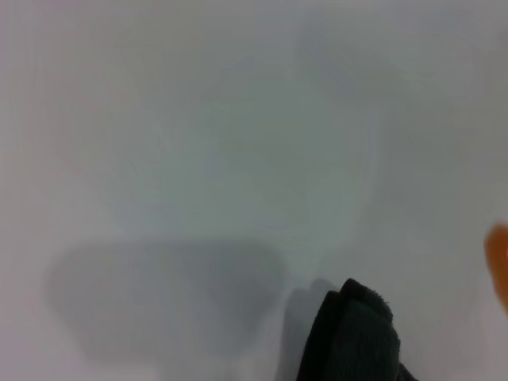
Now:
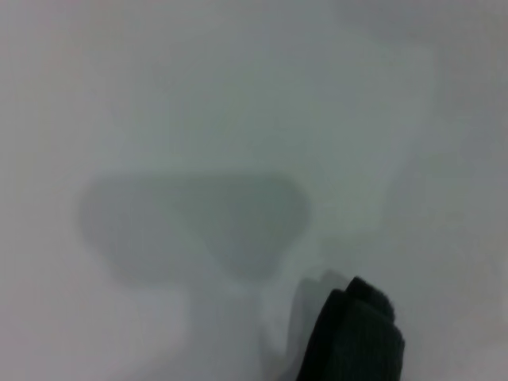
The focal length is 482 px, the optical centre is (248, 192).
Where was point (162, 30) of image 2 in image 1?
[144, 152]
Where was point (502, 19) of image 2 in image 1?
[477, 124]
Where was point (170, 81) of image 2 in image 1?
[154, 204]
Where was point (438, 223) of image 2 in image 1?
[441, 340]
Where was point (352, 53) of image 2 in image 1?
[335, 166]
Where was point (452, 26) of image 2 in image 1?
[430, 134]
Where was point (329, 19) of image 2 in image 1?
[310, 133]
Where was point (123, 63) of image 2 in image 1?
[105, 189]
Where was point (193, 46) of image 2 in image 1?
[176, 167]
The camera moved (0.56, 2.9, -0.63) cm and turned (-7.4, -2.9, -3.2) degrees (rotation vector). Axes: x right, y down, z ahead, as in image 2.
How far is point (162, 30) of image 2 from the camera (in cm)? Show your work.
Match in image 1: (144, 152)
Lens distortion: small
Corrected for the turn = (144, 152) rotated by (7.4, 2.9, 3.2) degrees = (172, 84)
Disparity in y = 84 - 30 = 54 px
Pixels from centre = 84 - 192 = -108 px
Depth = (focal length * move down - pixels from centre * move ahead) / disparity = (482 * 2.9 - (-108) * (-0.63)) / 54 = (1397.8 - 68.04) / 54 = 1329.76 / 54 = 24.6 cm
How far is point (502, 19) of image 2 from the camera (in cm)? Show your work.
Match in image 1: (477, 124)
Lens distortion: small
Corrected for the turn = (477, 124) rotated by (7.4, 2.9, 3.2) degrees = (520, 71)
Disparity in y = 71 - 19 = 52 px
Pixels from centre = 71 - 192 = -121 px
Depth = (focal length * move down - pixels from centre * move ahead) / disparity = (482 * 2.9 - (-121) * (-0.63)) / 52 = (1397.8 - 76.23) / 52 = 1321.57 / 52 = 25.4 cm
